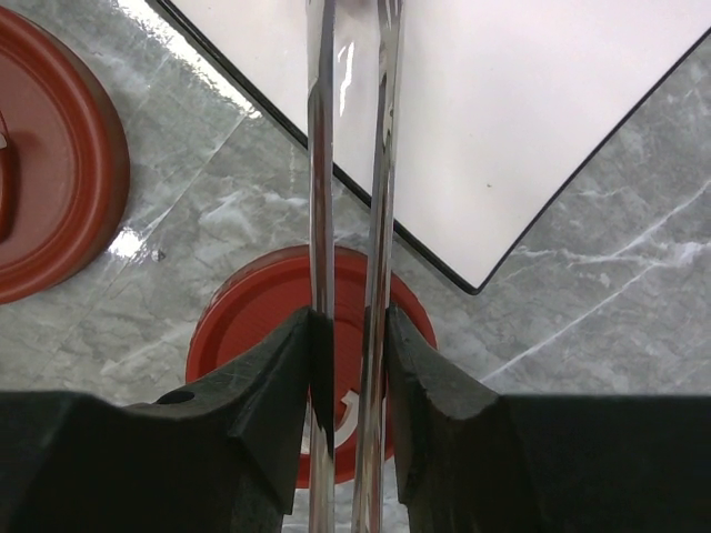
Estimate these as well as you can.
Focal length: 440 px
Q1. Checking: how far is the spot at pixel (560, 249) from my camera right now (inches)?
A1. 9

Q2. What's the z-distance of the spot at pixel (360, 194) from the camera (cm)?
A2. 19

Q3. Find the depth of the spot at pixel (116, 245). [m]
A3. 0.19

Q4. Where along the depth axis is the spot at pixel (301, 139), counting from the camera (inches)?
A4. 7

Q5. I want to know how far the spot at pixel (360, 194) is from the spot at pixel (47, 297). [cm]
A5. 14

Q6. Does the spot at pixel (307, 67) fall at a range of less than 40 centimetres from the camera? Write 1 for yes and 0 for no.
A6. 1

